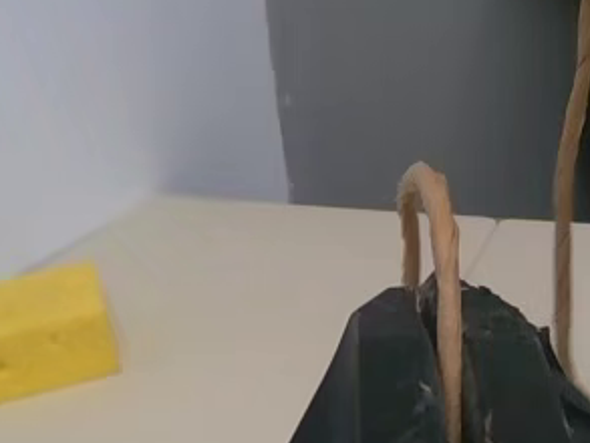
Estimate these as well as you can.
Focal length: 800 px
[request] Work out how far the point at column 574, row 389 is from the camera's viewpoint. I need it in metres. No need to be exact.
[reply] 0.07 metres.
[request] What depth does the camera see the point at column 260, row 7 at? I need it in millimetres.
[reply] 1049 millimetres.
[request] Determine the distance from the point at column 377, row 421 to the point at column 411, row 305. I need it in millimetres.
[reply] 19 millimetres.
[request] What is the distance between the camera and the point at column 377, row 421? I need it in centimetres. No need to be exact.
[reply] 6 centimetres.
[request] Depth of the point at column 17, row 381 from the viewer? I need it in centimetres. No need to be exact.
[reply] 56 centimetres.
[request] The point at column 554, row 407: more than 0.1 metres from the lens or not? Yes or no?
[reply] No.
